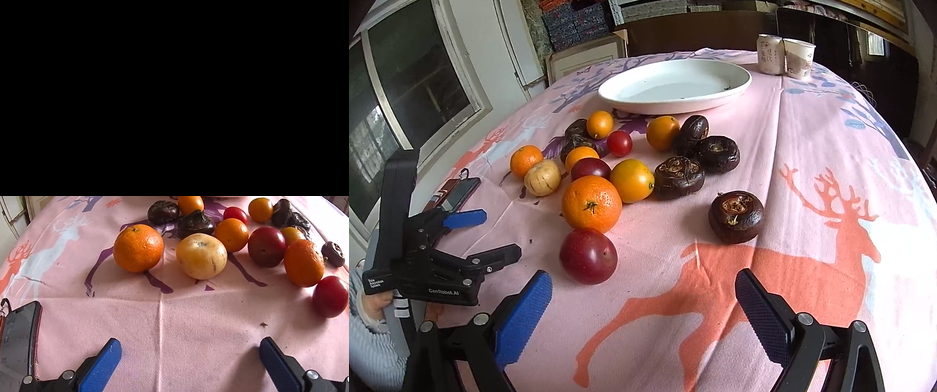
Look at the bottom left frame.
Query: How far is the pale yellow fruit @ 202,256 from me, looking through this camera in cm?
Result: 12.4cm.
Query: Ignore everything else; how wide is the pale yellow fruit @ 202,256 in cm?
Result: 4.0cm.
